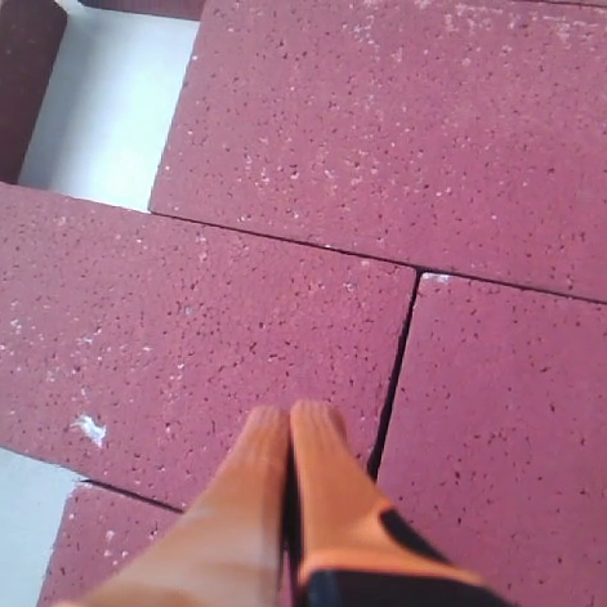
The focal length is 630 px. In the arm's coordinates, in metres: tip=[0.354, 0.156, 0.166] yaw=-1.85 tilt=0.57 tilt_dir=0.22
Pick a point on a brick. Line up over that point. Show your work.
Brick: at (545, 456)
Going straight down, the gripper lands at: (387, 409)
Offset right in the picture: about 0.057 m
Offset up in the picture: about -0.015 m
Picture right, in the arm's axes = (cos(yaw), sin(yaw)) = (cos(-1.85), sin(-1.85)) = (-0.276, -0.961)
Picture up, in the arm's axes = (-sin(yaw), cos(yaw)) = (0.961, -0.276)
Move = offset right * picture right + offset up * picture up = 0.057 * (-0.276, -0.961) + (-0.015) * (0.961, -0.276) = (-0.030, -0.051) m
New position = tip + move = (0.354, 0.156) + (-0.030, -0.051) = (0.324, 0.105) m
Length of the move = sqrt((-0.030)^2 + (-0.051)^2) = 0.059 m
Lined up before the move (within 0.02 m)? 0.059 >= 0.02, so no
